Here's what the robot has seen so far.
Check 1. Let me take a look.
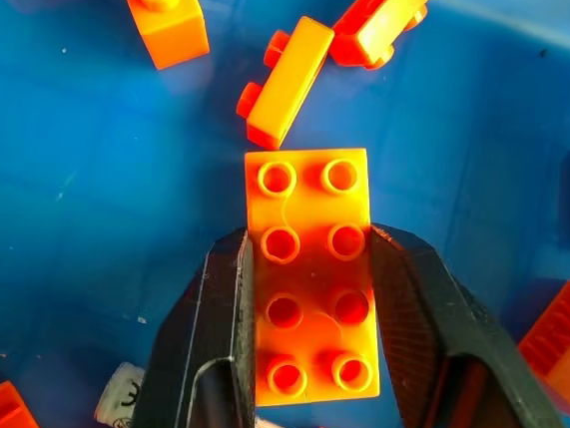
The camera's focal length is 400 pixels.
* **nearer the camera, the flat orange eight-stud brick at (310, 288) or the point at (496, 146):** The flat orange eight-stud brick at (310, 288)
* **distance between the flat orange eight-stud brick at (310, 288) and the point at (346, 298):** 0.9cm
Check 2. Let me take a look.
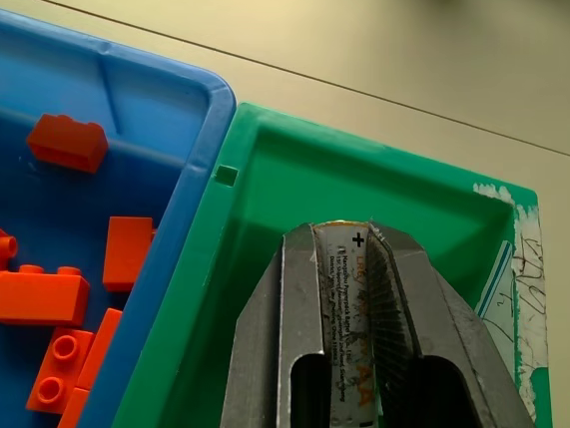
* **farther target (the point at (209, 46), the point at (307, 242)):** The point at (209, 46)
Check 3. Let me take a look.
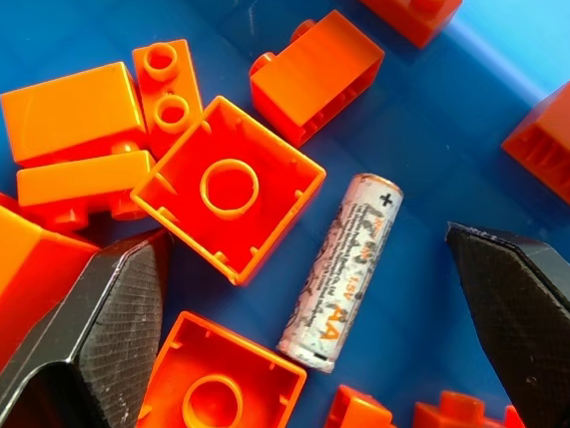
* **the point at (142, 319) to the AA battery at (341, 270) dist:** 4.7cm
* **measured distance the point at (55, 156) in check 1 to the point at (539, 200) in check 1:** 13.9cm
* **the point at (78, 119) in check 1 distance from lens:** 10.5cm
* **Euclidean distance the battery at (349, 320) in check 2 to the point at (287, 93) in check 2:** 19.5cm
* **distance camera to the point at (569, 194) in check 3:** 11.2cm
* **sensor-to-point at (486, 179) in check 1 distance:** 11.7cm
